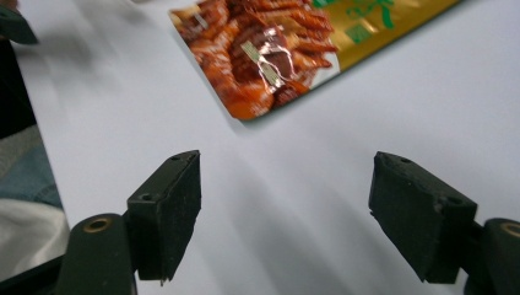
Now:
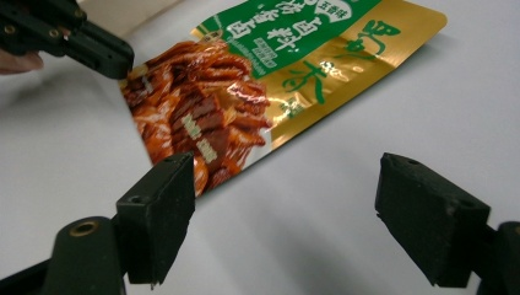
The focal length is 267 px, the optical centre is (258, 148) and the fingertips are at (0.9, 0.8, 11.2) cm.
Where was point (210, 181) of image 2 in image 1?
[276, 99]
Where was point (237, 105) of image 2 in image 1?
[299, 32]
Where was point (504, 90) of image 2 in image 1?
out of view
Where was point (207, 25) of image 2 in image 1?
out of view
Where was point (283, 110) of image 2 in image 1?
[349, 35]
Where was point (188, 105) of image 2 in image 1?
[247, 33]
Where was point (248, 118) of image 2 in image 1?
[311, 44]
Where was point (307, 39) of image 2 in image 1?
out of view
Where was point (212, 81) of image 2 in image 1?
[271, 12]
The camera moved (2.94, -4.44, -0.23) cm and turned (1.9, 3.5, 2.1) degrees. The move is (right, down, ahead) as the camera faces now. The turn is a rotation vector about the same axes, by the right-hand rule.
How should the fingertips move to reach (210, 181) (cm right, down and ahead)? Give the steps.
Match in image 1: (276, 99)
Lens distortion: small
With the camera's turn undone = (276, 99) rotated by (-1.9, -3.5, -2.1) degrees = (258, 108)
Parallax in y = 108 - 181 = -73 px
Pixels from centre = 108 - 148 = -40 px
Depth = (focal length × move down - pixels from centre × move ahead) / parallax = (267 × (-4.44) - (-40) × (-0.23)) / (-73) = (-1185.48 - 9.2) / (-73) = -1194.68 / (-73) = 16.4 cm
Right of the camera = (x - centre x) × depth / focal length = (210 - 258) × 16.4 / 267 = -2.9 cm
Down from the camera = (y - centre y) × depth / focal length = (181 - 148) × 16.4 / 267 = 2.0 cm
Offset = (right, down, depth) - fingertips = (-2.9, 2.0, 16.4) - (0.9, 0.8, 11.2) = (-3.8, 1.2, 5.2) cm
Between the fingers? no
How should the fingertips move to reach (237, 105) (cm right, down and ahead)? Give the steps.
Match in image 1: (299, 32)
Lens distortion: small
With the camera's turn undone = (299, 32) rotated by (-1.9, -3.5, -2.1) degrees = (278, 42)
Parallax in y = 42 - 105 = -63 px
Pixels from centre = 42 - 148 = -106 px
Depth = (focal length × move down - pixels from centre × move ahead) / parallax = (267 × (-4.44) - (-106) × (-0.23)) / (-63) = (-1185.48 - 24.38) / (-63) = -1209.86 / (-63) = 19.2 cm
Right of the camera = (x - centre x) × depth / focal length = (237 - 258) × 19.2 / 267 = -1.5 cm
Down from the camera = (y - centre y) × depth / focal length = (105 - 148) × 19.2 / 267 = -3.1 cm
Offset = (right, down, depth) - fingertips = (-1.5, -3.1, 19.2) - (0.9, 0.8, 11.2) = (-2.4, -3.9, 8.0) cm
Between the fingers? no
